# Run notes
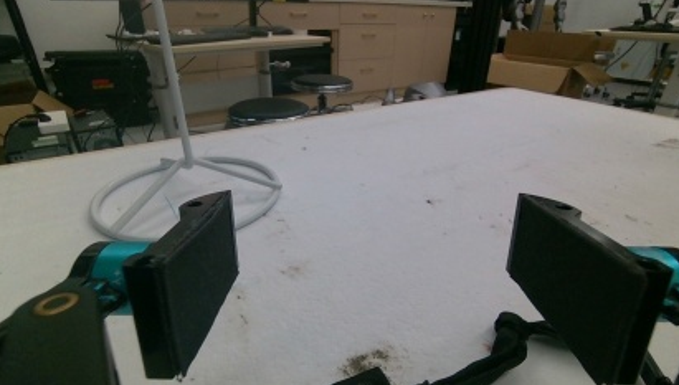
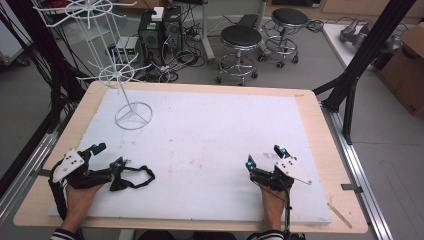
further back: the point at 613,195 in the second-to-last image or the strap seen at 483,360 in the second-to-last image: The point at 613,195 in the second-to-last image
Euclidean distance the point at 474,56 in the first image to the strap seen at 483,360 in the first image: 197.4cm
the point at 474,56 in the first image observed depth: 184.3cm
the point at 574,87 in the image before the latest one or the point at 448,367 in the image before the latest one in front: The point at 448,367 in the image before the latest one
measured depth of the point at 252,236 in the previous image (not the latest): 23.6cm
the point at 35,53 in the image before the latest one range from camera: 237.2cm
